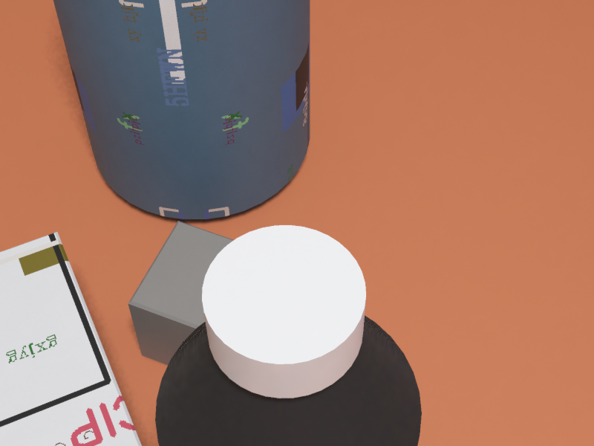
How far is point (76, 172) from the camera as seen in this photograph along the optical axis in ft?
1.328

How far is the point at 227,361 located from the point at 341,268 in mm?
27

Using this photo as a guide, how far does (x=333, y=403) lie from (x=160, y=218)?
0.668ft

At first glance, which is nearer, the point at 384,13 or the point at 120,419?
the point at 120,419

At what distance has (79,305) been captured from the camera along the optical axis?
0.997ft

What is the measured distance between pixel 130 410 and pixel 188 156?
0.087 m

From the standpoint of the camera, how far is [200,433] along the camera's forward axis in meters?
0.209

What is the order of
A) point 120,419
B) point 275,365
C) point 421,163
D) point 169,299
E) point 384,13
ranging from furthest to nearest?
1. point 384,13
2. point 421,163
3. point 169,299
4. point 120,419
5. point 275,365

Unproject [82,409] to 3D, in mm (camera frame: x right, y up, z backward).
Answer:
(-58, -51, -284)

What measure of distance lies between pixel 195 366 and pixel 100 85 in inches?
6.02

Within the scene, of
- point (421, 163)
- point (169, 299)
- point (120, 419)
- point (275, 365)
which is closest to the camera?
point (275, 365)

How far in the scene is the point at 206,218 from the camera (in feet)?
1.257

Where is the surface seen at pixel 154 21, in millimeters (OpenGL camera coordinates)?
(-42, 59, -305)

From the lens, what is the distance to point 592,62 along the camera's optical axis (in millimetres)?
437

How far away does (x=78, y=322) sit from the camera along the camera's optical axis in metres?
0.300

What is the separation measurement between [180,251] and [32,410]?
77 mm

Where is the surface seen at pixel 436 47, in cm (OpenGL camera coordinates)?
(5.9, 7.4, -44.3)

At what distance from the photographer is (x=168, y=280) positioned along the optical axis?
13.09 inches

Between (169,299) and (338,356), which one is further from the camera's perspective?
(169,299)

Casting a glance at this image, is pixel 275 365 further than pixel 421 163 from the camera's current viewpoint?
No

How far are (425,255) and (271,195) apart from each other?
61 millimetres

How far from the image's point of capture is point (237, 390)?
0.199 metres

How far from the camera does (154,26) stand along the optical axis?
1.005 feet
